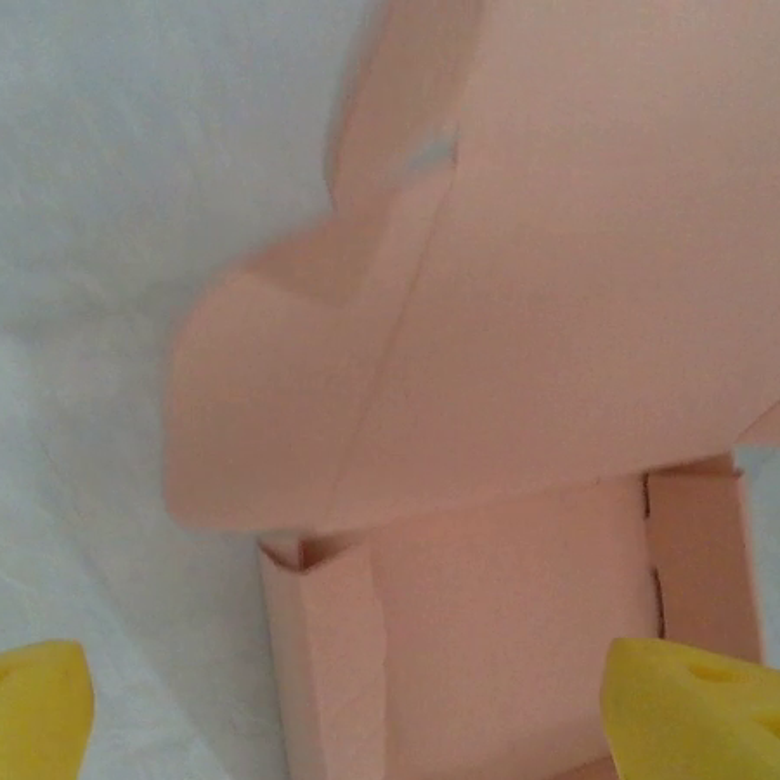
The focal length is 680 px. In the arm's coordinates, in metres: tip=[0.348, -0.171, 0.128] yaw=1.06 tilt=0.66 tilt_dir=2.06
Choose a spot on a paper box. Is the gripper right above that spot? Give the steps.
Paper box: pixel (463, 616)
Where the gripper would land: (194, 574)
Error right in the picture ≈ 0.087 m
Error up in the picture ≈ -0.019 m
Picture right, in the arm's axes = (cos(yaw), sin(yaw)) = (cos(1.06), sin(1.06)) = (0.489, 0.872)
Picture up, in the arm's axes = (-sin(yaw), cos(yaw)) = (-0.872, 0.489)
Move = error right × picture right + error up × picture up = 0.087 × (0.489, 0.872) + (-0.019) × (-0.872, 0.489) = (0.059, 0.067) m
Goal = tip + move = (0.348, -0.171) + (0.059, 0.067) = (0.407, -0.104) m
Distance to move = √(0.059² + 0.067²) = 0.089 m
Lined up (within 0.02 m)? 0.089 ≥ 0.02, so no
